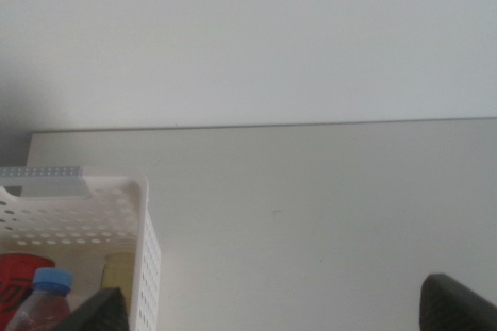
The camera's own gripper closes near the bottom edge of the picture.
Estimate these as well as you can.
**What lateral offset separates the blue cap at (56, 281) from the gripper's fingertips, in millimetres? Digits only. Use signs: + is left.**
187

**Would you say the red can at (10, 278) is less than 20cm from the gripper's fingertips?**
no

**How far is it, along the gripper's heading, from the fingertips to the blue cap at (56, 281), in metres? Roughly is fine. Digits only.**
0.27

